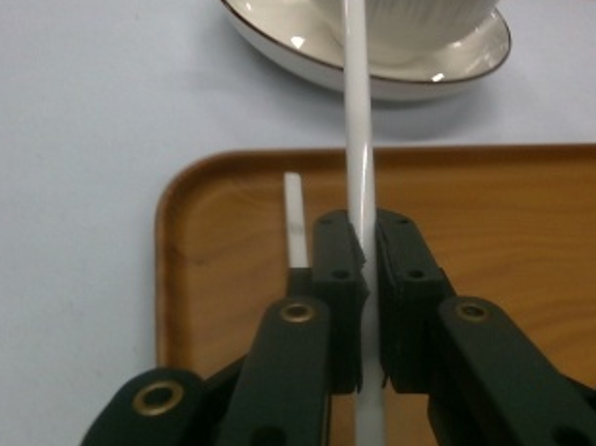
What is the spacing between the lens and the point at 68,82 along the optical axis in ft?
0.67

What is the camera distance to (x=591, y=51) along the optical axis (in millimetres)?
330

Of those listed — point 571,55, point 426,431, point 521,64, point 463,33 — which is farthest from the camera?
point 571,55

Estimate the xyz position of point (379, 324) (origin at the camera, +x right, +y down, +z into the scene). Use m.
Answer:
(0.017, 0.021, 0.085)

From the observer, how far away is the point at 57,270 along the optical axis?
146 mm

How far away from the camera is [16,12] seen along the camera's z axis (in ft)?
0.75

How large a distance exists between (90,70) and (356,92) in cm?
16.1

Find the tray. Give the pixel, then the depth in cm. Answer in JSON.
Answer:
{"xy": [538, 227], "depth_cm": 19.0}

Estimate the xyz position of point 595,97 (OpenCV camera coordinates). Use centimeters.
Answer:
(21.1, -8.9, 28.5)

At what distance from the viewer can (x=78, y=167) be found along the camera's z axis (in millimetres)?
174

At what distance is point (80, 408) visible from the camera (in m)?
0.12

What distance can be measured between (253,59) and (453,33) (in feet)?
0.36

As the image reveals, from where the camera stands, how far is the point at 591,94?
287 millimetres

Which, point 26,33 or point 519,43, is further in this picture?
point 519,43

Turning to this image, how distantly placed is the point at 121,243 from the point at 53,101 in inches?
3.38

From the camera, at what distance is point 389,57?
0.23 metres

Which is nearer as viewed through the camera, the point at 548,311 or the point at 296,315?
the point at 296,315

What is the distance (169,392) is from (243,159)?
125mm
